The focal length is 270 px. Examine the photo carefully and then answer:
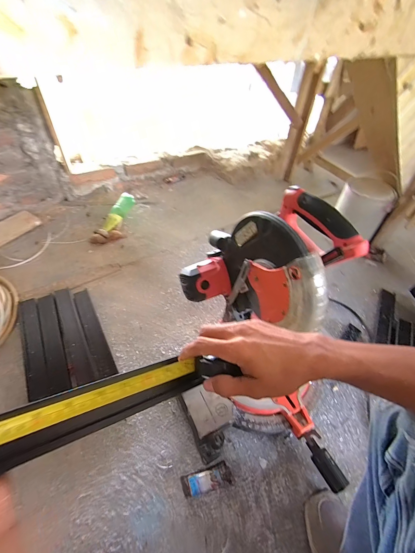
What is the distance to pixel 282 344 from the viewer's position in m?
0.30

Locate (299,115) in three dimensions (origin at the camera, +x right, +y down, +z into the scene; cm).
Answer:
(39.6, -69.7, 117.4)

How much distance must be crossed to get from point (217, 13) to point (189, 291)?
497 mm

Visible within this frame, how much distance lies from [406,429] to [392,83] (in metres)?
0.69

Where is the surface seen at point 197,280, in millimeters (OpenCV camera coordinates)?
(-24, 9, 658)

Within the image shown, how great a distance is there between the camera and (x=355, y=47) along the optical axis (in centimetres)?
44.1

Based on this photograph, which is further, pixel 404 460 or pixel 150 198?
pixel 150 198

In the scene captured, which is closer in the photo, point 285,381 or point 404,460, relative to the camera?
point 285,381

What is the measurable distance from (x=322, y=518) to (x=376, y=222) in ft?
2.99

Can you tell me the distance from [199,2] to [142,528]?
829 millimetres

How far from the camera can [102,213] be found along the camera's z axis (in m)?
1.12

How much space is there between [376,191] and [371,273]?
1.076 feet

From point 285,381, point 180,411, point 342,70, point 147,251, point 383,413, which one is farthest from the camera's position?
point 342,70

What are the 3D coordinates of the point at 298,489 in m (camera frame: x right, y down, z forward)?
(0.192, 0.448, 0.573)

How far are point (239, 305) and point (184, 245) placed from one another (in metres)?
0.44

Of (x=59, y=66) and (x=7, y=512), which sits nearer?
(x=7, y=512)

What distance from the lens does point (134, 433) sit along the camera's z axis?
0.62 metres

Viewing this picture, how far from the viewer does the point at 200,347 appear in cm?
30.9

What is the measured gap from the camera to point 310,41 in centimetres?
39.9

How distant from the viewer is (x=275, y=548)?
1.673ft

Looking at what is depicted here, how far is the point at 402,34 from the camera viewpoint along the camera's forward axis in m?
0.47

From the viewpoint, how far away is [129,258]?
979mm

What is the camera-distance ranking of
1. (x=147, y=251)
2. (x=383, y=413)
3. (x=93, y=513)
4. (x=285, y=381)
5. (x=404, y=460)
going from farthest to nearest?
(x=147, y=251), (x=93, y=513), (x=383, y=413), (x=404, y=460), (x=285, y=381)
